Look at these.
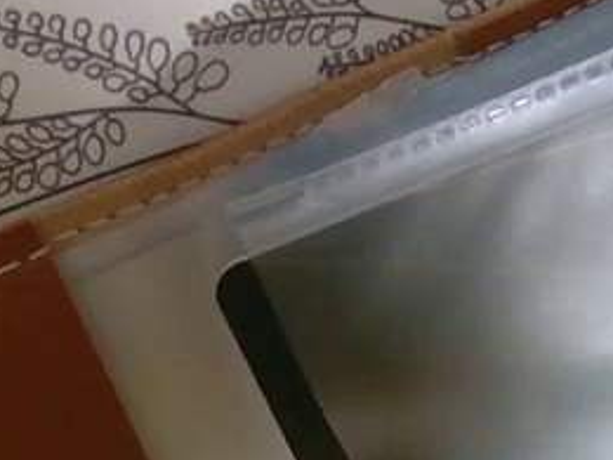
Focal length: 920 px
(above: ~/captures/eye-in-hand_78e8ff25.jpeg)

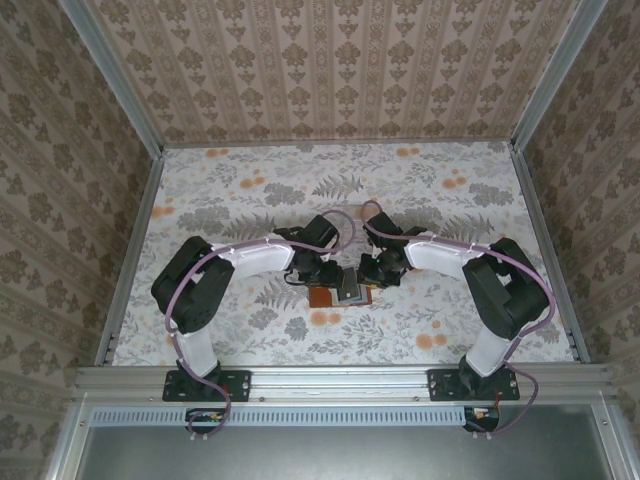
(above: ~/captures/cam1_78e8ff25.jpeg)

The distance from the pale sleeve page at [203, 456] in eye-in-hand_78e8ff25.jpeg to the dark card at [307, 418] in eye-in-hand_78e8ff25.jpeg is 0.4 in.
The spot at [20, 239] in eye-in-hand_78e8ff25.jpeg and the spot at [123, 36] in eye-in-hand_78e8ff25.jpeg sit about 0.8 in from each other.
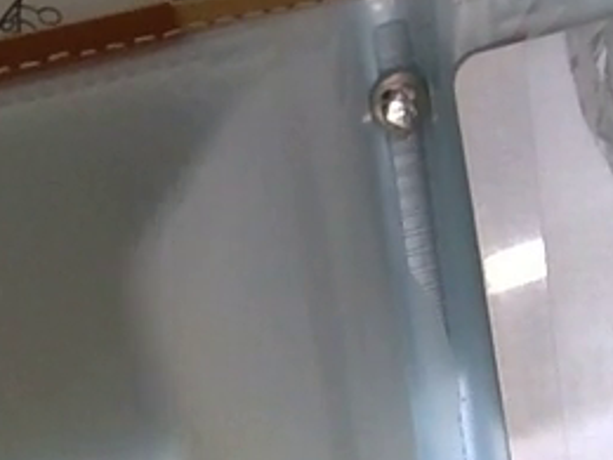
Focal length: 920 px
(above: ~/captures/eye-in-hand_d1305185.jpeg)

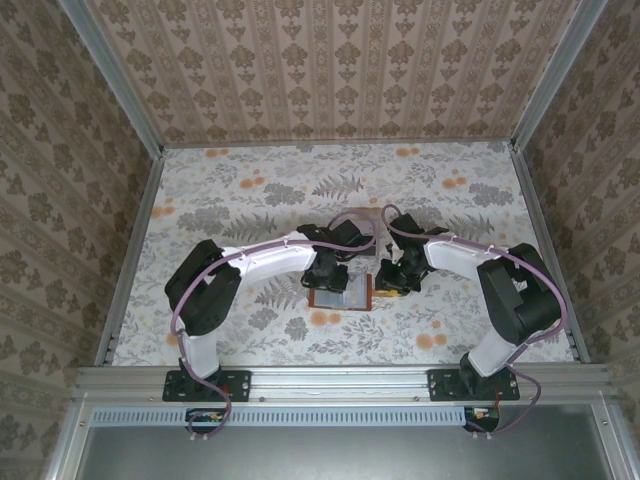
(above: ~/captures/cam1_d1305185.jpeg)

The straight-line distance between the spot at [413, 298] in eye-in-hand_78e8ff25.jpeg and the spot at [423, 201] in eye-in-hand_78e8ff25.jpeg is 0.4 in.
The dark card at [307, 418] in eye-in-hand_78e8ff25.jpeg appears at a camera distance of 3.5 in.
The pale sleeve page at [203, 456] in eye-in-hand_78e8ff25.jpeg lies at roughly 3.5 in from the camera.
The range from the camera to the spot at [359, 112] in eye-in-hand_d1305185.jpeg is 3.9 in.
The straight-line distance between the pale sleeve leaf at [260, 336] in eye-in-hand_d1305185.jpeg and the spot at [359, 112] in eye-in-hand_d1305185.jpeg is 1.1 in.
